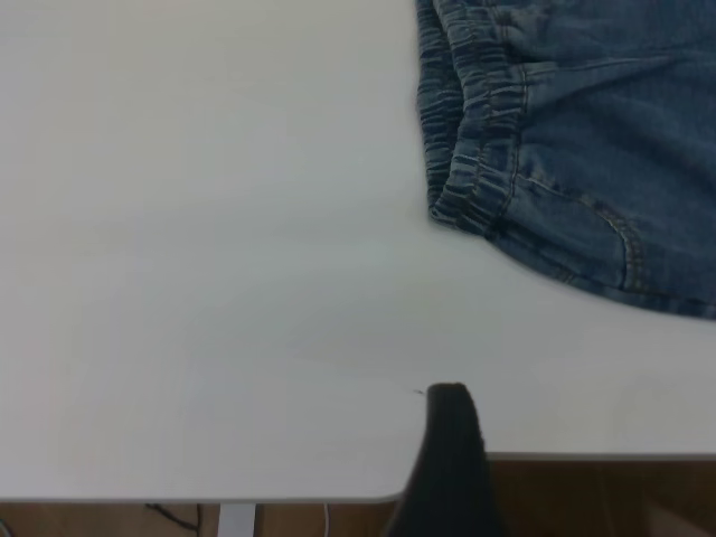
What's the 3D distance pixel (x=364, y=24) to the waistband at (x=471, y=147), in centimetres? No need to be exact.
15

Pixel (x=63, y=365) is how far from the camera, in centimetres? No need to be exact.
41

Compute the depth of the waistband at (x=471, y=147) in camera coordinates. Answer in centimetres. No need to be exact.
45

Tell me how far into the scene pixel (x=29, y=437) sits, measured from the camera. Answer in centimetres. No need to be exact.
39

